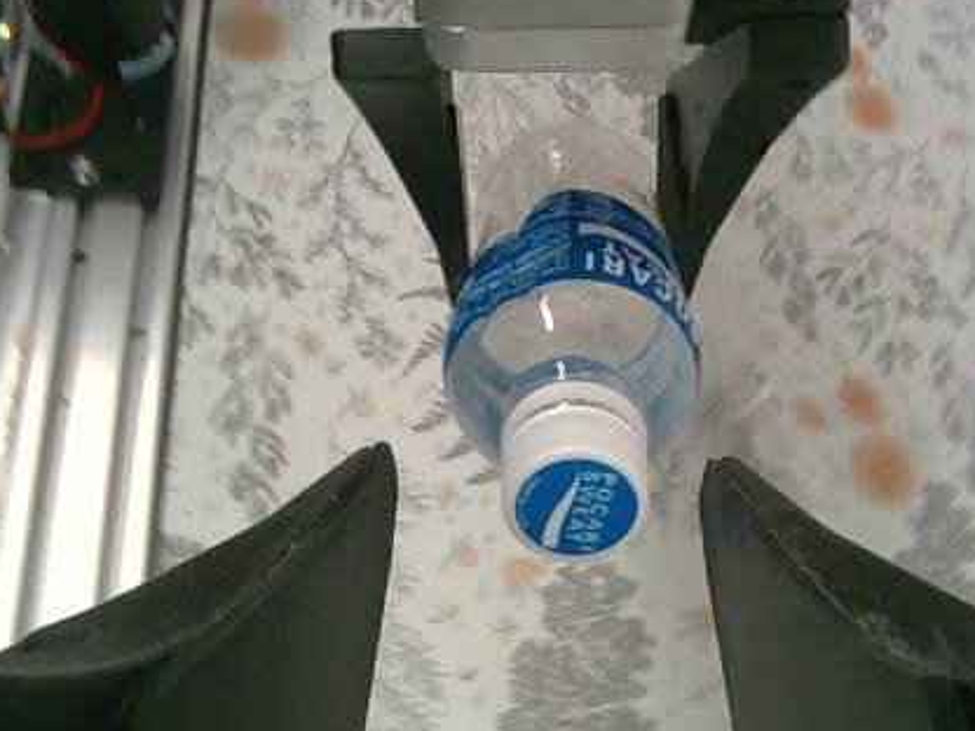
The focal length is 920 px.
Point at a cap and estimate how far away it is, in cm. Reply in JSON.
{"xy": [570, 436], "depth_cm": 18.4}
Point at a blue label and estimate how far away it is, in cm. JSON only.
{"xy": [577, 507], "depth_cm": 18.3}
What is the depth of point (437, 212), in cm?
24.6
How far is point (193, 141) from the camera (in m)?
0.490
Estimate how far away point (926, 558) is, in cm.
50.7
